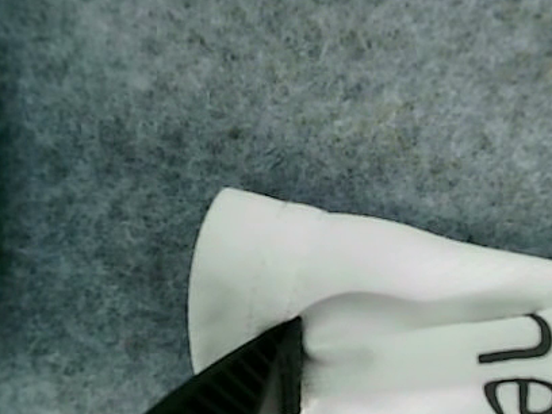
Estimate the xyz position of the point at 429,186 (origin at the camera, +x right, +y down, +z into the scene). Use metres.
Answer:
(0.028, -0.004, 0.111)

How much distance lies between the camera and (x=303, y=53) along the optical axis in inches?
4.36

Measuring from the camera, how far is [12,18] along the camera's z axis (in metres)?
0.117

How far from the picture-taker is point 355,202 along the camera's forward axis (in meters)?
0.113

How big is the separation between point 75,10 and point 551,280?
3.90 inches

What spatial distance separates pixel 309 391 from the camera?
0.117 metres

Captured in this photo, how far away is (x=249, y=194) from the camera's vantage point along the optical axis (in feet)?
0.377

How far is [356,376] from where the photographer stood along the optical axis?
11.5 centimetres

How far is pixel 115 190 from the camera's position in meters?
0.120

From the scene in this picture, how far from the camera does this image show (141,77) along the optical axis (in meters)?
0.115

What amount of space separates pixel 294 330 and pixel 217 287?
0.062 ft

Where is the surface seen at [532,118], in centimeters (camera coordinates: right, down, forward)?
(4.5, -1.6, 10.7)

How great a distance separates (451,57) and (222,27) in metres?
0.041

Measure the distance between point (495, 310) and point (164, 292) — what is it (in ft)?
0.210

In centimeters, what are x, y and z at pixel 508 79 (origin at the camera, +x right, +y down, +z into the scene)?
(4.1, -2.2, 10.6)

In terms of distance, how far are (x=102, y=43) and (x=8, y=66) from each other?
0.060 feet

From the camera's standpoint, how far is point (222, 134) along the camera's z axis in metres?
0.115

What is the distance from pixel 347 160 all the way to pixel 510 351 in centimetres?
4.6
